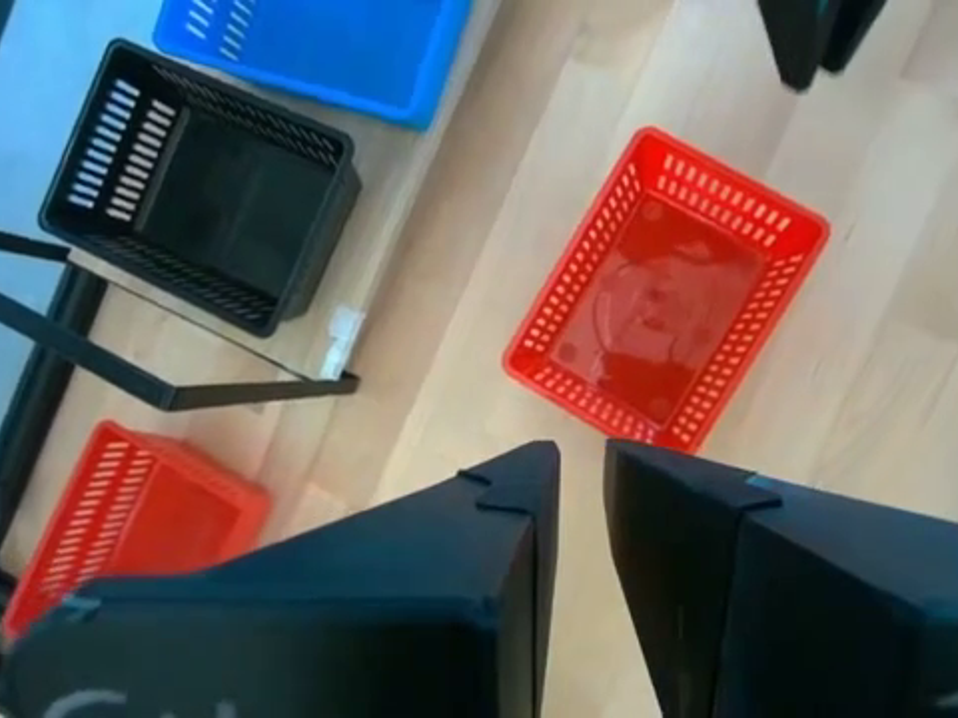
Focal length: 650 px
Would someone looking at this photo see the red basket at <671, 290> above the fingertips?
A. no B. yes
B
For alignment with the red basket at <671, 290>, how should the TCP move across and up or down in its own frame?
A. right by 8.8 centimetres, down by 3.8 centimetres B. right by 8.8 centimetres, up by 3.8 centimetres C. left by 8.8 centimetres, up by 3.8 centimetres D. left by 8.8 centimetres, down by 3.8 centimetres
A
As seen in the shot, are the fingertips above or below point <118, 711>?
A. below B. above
B
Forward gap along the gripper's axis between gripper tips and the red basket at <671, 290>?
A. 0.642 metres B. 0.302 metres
B
